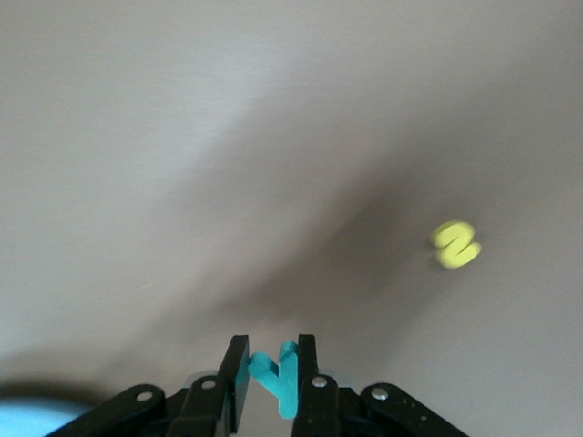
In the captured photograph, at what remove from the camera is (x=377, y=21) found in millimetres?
170

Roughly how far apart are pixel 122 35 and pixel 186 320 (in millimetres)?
150

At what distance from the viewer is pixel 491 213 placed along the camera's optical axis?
0.195 meters

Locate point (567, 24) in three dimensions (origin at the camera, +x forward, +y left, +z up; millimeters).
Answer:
(174, -136, 98)

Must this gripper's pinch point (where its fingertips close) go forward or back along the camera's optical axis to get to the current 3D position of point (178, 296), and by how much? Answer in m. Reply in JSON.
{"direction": "forward", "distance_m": 0.032}

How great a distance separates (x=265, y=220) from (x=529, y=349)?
181 mm

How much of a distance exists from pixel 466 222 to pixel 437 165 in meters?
0.037

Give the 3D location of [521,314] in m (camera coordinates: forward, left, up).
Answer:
(0.210, -0.136, -0.055)

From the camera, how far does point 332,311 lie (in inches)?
7.99

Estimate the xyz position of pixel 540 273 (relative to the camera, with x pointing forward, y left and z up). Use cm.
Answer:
(20.4, -14.4, -3.0)

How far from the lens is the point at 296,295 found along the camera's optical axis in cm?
20.0

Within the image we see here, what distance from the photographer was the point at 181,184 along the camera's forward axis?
18.2 centimetres

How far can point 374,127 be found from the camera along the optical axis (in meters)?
0.181

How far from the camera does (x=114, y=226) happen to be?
18.6 cm

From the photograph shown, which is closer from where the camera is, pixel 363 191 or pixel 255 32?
pixel 255 32

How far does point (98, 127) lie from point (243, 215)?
8.4cm

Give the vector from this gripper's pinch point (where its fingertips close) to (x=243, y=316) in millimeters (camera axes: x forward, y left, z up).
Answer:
(37, 18, 9)

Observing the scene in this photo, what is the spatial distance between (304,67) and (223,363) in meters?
0.139

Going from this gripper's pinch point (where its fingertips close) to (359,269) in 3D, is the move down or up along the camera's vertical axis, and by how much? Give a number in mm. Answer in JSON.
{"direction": "up", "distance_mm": 36}

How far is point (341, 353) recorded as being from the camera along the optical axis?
0.687ft

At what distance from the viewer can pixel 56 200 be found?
0.595ft

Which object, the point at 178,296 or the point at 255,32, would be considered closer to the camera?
the point at 255,32

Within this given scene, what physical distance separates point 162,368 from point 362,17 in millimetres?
218

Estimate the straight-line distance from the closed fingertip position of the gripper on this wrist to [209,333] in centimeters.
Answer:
5.4

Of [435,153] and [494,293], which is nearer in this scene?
[435,153]
